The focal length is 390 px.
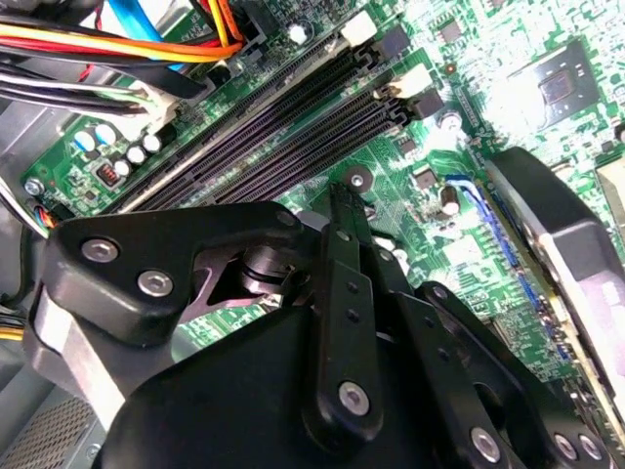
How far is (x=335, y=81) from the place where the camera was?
0.127 meters

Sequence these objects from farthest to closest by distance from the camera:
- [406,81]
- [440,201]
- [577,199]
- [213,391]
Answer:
[440,201]
[406,81]
[577,199]
[213,391]

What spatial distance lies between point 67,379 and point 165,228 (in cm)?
3.8

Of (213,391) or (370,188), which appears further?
(370,188)

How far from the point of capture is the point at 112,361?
2.66 inches

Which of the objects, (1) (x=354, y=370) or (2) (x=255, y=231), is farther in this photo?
(2) (x=255, y=231)

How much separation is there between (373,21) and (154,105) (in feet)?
0.243

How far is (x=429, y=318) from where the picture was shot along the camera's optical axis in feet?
0.313

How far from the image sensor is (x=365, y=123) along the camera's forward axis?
0.441ft

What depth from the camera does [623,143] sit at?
0.433 feet

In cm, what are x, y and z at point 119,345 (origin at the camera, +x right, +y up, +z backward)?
(-3.5, -2.1, -7.1)

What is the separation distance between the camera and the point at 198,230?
0.092 m

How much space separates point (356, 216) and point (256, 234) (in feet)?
0.163

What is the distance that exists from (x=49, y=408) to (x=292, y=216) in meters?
0.202

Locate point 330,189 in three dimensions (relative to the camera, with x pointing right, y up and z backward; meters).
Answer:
(0.007, 0.017, -0.151)

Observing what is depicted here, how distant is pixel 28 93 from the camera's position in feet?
0.313

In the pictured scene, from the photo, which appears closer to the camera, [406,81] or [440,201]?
[406,81]

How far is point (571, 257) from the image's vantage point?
8.1cm

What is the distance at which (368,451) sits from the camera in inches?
2.48

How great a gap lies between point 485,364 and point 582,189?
0.281 feet

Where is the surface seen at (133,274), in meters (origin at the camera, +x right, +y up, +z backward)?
(-0.033, -0.008, -0.072)

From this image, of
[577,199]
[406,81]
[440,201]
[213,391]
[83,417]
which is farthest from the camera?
[83,417]
